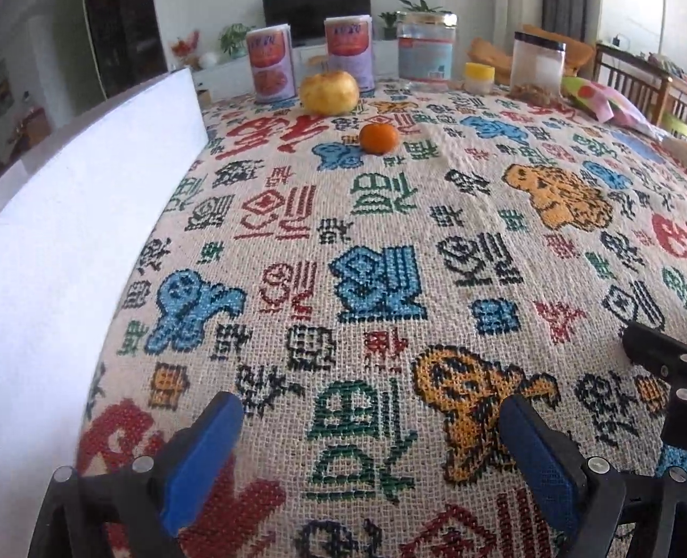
Which is the more distant of pixel (590, 217) and the round tangerine seen at (378, 138)? -> the round tangerine seen at (378, 138)
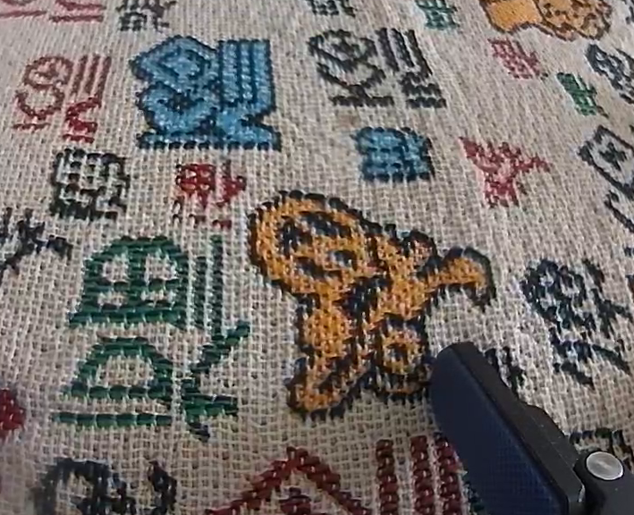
Which is the more distant of pixel (113, 103) and pixel (354, 342)? -> pixel (113, 103)
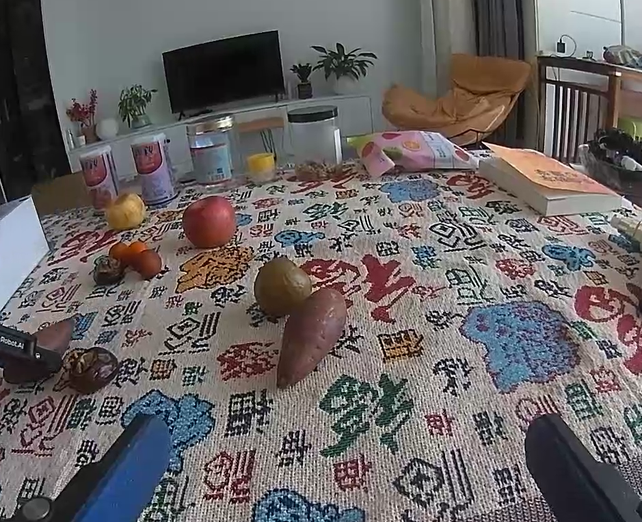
Which is the more distant of pixel (24, 157) and the book seen at (550, 179)? -> pixel (24, 157)
